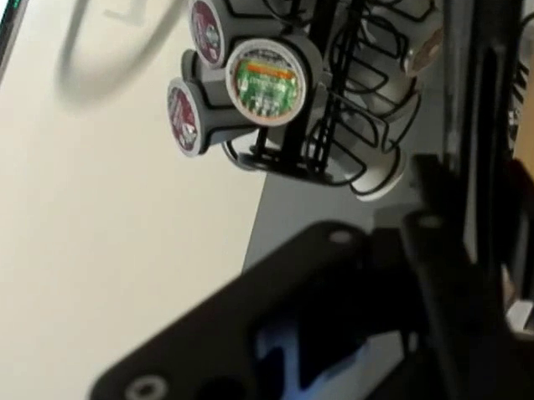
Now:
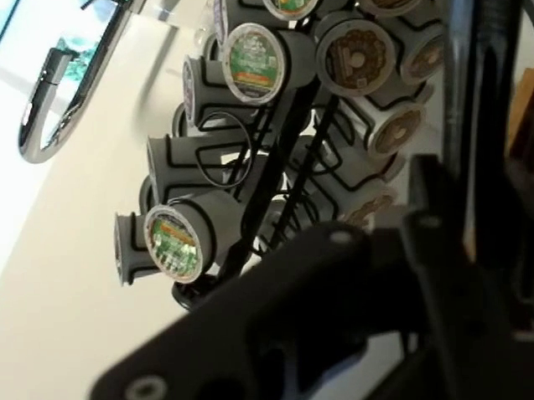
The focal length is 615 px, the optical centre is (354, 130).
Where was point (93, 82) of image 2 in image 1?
[9, 45]
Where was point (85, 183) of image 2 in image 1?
[9, 165]
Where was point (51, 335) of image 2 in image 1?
[0, 333]
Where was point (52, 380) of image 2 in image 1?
[12, 379]
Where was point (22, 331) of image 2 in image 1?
out of view
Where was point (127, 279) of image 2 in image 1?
[203, 141]
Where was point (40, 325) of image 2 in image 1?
out of view
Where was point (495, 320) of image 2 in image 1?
on the gripper
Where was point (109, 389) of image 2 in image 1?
on the gripper
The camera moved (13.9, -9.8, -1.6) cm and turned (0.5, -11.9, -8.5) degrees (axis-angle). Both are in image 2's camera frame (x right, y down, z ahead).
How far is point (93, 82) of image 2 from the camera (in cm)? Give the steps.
In image 1: (9, 45)
Lens distortion: small
Without the rotation = (9, 45) rotated by (-0.5, 11.9, 8.5) degrees = (175, 21)
Disparity in x = 175 - 93 = 82 px
Pixels from centre = 175 - 354 = -179 px
Depth = (focal length × move right - pixels from centre × move ahead) / disparity = (615 × 13.9 - (-179) × (-1.6)) / 82 = (8548.5 - 286.4) / 82 = 8262.1 / 82 = 100.8 cm
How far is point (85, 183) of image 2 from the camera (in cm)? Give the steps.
In image 1: (9, 165)
Lens distortion: small
Without the rotation = (9, 165) rotated by (-0.5, 11.9, 8.5) degrees = (159, 129)
Disparity in x = 159 - 85 = 74 px
Pixels from centre = 159 - 354 = -195 px
Depth = (focal length × move right - pixels from centre × move ahead) / disparity = (615 × 13.9 - (-195) × (-1.6)) / 74 = (8548.5 - 312) / 74 = 8236.5 / 74 = 111.3 cm
